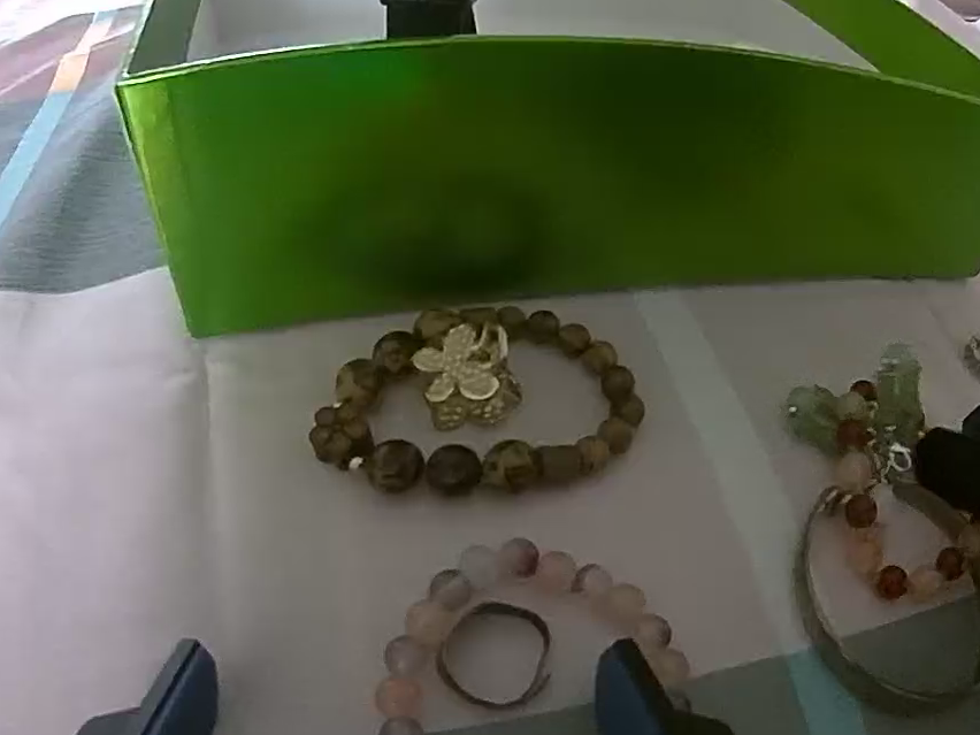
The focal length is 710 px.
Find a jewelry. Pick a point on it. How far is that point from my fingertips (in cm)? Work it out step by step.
Where the fingertips would meet: at (402, 653), depth ≈ 13.1 cm
Jewelry: at (342, 443), depth ≈ 14.8 cm
Ahead = object depth - fingertip depth = 14.8 - 13.1 = 1.7 cm
Right of the fingertips ≈ -1.3 cm
Down from the fingertips ≈ -4.0 cm
Total distance = √(ahead² + right² + down²) = √(1.7² + (-1.3)² + (-4.0)²) = 4.5 cm
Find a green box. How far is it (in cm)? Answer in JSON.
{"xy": [347, 178], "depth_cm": 13.9}
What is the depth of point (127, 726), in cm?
8.8
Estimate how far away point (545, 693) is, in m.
0.124
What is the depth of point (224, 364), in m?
0.168
